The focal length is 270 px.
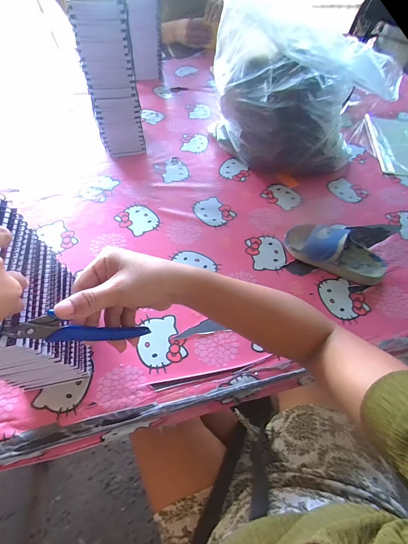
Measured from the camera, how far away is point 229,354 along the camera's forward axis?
40.7 centimetres

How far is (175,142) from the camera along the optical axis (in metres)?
0.692

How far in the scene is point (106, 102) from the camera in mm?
545

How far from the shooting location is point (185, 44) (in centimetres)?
100.9

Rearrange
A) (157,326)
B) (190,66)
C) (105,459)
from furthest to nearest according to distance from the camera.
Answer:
(105,459) > (190,66) > (157,326)

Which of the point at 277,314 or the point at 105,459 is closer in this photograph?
the point at 277,314

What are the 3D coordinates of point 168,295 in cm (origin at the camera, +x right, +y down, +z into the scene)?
(-3.6, 2.4, 26.6)

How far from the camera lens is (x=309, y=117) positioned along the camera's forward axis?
536mm

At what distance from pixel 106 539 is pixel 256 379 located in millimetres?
1036

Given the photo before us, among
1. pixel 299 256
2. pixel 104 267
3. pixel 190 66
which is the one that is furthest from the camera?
pixel 190 66

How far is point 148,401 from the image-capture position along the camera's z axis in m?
0.367

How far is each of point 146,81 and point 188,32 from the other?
0.340 m

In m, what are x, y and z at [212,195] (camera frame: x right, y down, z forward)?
(0.018, -0.172, 0.598)

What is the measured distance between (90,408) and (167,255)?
0.273m

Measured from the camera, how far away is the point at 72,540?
91.0 centimetres

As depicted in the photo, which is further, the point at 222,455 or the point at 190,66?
the point at 190,66

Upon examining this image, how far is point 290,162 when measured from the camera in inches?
23.05

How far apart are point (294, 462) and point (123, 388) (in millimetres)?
311

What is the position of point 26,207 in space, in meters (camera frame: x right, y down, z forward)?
(-0.366, -0.133, 0.536)

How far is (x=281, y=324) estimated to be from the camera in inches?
12.16

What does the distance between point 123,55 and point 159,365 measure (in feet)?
1.825

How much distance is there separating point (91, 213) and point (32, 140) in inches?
13.99

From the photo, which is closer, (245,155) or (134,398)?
(134,398)
